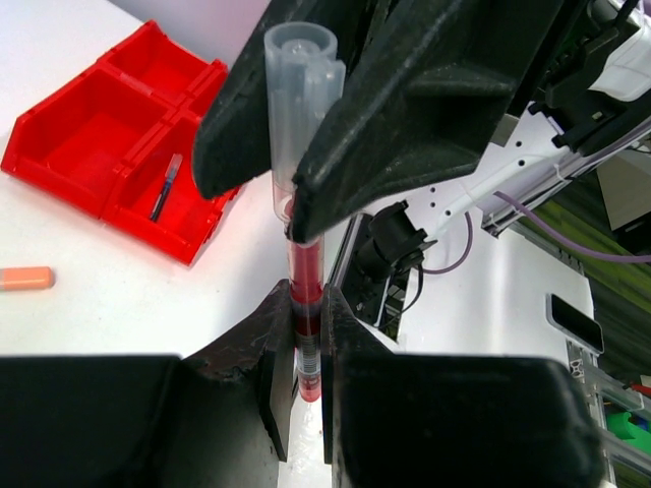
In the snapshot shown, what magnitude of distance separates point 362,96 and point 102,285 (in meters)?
0.489

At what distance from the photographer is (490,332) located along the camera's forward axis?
72.2 cm

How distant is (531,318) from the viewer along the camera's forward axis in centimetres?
79.1

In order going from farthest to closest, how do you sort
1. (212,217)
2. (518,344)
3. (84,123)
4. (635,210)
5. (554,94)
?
1. (635,210)
2. (518,344)
3. (84,123)
4. (212,217)
5. (554,94)

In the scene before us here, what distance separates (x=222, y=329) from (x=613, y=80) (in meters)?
0.480

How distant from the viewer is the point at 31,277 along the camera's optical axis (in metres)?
0.427

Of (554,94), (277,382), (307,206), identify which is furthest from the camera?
(554,94)

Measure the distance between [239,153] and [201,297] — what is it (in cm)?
47.0

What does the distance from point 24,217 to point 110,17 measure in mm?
424

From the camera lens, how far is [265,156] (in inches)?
3.31

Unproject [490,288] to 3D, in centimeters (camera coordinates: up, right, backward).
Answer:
(-8.0, 32.4, -78.1)

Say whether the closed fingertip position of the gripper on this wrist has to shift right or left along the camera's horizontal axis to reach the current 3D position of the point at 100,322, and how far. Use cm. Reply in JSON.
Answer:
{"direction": "left", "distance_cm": 25.0}

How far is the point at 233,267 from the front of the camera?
0.557 m

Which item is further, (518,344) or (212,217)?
(518,344)

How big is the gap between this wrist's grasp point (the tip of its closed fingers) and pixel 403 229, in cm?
40.4

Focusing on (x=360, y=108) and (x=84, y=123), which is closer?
(x=360, y=108)

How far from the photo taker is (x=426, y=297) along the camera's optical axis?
0.696 metres

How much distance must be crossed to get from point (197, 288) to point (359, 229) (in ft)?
0.953

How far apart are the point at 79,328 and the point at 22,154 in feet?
0.720

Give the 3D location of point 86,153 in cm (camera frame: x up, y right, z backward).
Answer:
(13.0, -32.6, -54.2)

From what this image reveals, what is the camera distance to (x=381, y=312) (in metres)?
0.627

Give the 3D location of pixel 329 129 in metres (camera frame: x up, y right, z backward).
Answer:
(0.020, 0.001, -0.067)

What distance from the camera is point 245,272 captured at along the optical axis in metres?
0.562

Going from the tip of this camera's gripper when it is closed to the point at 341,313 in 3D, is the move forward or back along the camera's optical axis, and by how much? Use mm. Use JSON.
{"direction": "back", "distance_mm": 40}

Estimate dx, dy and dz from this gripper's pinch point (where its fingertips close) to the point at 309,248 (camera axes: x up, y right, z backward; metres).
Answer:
(0.016, 0.002, 0.046)

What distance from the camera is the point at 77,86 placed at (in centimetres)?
50.3

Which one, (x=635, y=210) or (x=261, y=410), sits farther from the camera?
(x=635, y=210)
